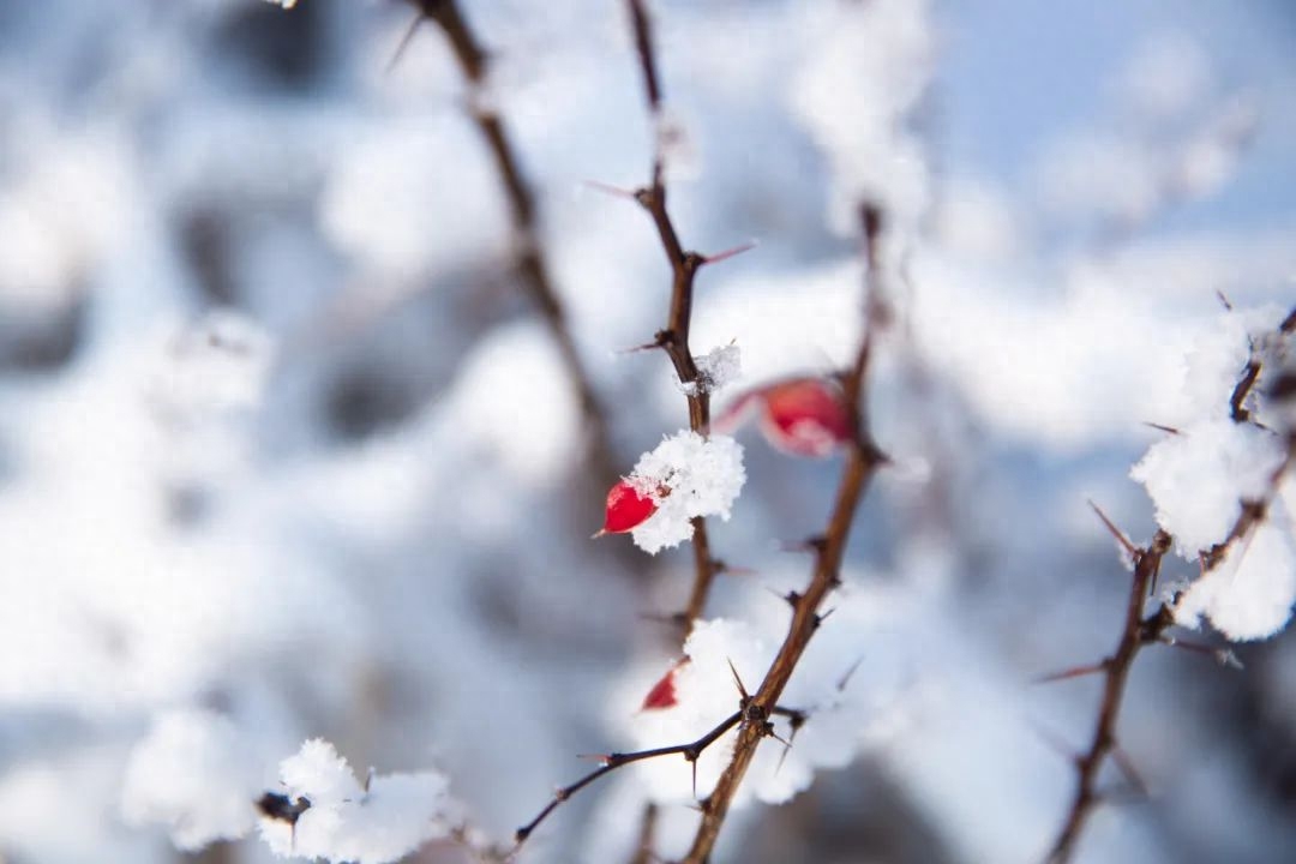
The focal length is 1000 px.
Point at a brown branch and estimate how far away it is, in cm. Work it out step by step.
Location: (630, 760)
Opposite edges: (516, 832), (742, 715)
Span in pixels = √((742 − 516)² + (832 − 715)²) = 254 px
True span ≈ 2.6 cm
Depth = focal length × true span / span in pixels = 1000 × 2.6 / 254 = 10.2 cm
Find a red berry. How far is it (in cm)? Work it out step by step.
Location: (807, 418)
Opposite edges: (763, 406), (852, 430)
Span in pixels = √((852 − 763)² + (430 − 406)²) = 92 px
True span ≈ 1.3 cm
Depth = focal length × true span / span in pixels = 1000 × 1.3 / 92 = 14.1 cm
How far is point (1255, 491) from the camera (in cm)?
9.8
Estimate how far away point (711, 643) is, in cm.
11.5
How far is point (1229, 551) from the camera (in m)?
0.10
